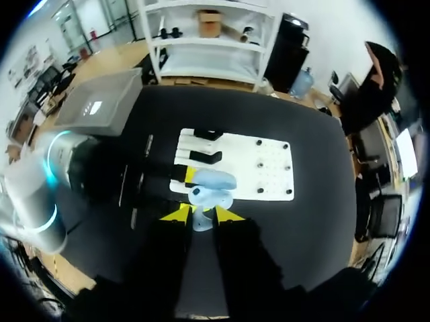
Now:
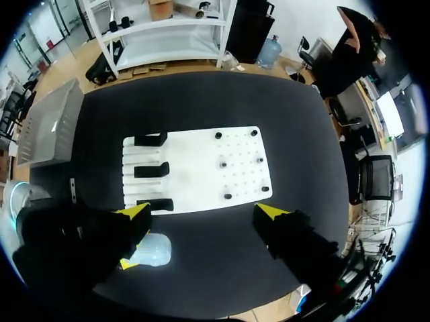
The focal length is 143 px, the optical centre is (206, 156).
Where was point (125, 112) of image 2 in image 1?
[184, 109]
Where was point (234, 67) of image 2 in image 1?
[269, 94]
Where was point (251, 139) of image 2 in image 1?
[283, 151]
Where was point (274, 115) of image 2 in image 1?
[302, 136]
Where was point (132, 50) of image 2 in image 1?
[176, 60]
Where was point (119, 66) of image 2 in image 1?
[163, 72]
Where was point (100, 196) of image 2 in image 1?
[146, 171]
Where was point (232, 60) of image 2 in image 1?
[268, 87]
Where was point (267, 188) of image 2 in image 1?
[290, 192]
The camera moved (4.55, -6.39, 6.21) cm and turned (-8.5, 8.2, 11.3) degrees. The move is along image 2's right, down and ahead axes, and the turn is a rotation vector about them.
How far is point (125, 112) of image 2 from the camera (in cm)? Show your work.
In image 1: (184, 109)
Lens distortion: too large to triangulate
Depth ≈ 28.4 cm
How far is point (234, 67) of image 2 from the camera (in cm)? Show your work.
In image 1: (269, 94)
Lens distortion: too large to triangulate
Depth ≈ 129.9 cm
